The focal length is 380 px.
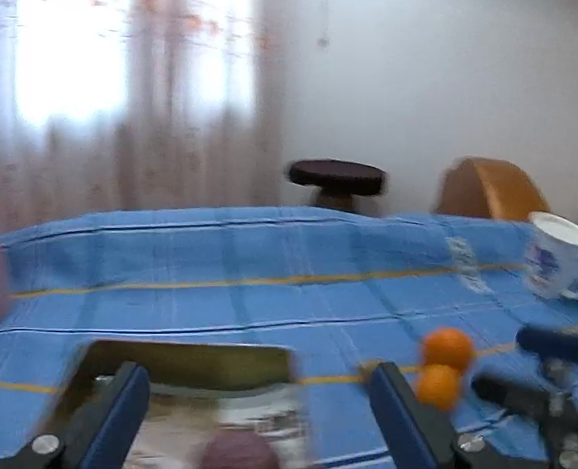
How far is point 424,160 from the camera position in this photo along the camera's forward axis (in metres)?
2.440

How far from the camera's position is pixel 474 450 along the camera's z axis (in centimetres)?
7.0

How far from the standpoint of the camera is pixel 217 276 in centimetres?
40.7

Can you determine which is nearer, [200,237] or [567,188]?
[200,237]

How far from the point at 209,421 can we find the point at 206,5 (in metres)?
1.879

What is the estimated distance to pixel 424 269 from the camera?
1.501 ft

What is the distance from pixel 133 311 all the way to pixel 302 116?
2.430 metres

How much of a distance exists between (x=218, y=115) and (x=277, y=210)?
1588mm

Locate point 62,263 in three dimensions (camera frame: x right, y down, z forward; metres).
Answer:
(-0.265, 0.030, 0.380)

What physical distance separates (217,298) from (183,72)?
56.16 inches

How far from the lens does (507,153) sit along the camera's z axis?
7.339ft

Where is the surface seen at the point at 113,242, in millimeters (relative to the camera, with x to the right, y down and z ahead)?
(-202, 6, 400)

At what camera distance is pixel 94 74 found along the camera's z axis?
1084 millimetres

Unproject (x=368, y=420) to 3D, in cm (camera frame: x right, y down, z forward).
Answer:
(5.8, 12.9, 23.4)

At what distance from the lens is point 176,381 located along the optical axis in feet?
0.805

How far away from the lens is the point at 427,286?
0.429 meters

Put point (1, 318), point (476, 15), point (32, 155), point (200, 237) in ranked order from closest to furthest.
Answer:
point (1, 318) → point (200, 237) → point (32, 155) → point (476, 15)

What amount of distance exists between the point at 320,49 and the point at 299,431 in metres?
2.622

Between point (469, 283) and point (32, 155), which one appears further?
point (32, 155)

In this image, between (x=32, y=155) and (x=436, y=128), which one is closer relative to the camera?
(x=32, y=155)

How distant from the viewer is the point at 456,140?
2329 mm

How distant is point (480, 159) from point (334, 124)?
1251 millimetres

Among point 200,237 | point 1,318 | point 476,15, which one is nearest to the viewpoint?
point 1,318
